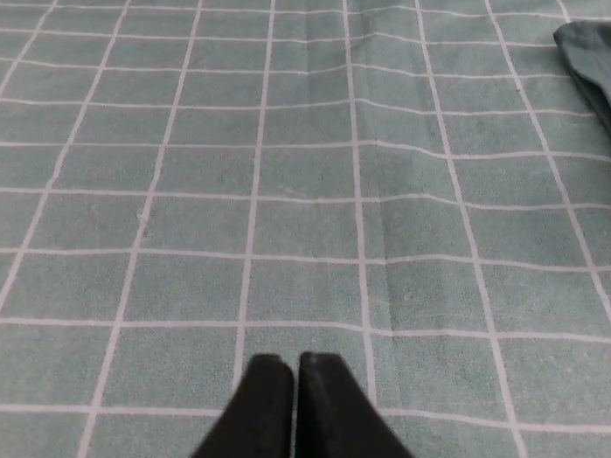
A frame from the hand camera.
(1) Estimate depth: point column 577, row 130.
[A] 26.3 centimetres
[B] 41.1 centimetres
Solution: B
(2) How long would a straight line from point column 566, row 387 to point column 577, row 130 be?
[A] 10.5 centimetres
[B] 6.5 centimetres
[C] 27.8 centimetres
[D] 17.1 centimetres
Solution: D
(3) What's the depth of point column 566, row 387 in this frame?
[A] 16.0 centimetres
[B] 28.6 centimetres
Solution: B
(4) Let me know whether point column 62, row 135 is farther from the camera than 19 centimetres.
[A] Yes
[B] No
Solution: A
